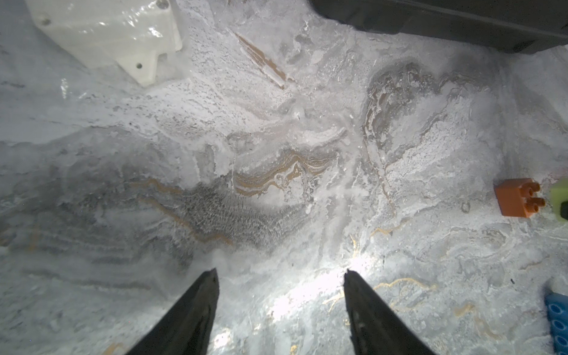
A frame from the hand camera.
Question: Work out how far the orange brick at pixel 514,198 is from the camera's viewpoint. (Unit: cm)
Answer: Depth: 22.0 cm.

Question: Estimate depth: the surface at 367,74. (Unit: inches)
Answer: About 7.3 in.

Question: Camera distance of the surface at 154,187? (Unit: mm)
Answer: Roughly 124 mm from the viewpoint.

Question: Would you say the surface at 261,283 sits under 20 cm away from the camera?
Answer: Yes

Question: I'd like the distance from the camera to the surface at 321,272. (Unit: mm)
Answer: Estimated at 157 mm.

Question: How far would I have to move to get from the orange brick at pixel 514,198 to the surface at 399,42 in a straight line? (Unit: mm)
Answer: About 195 mm apart.

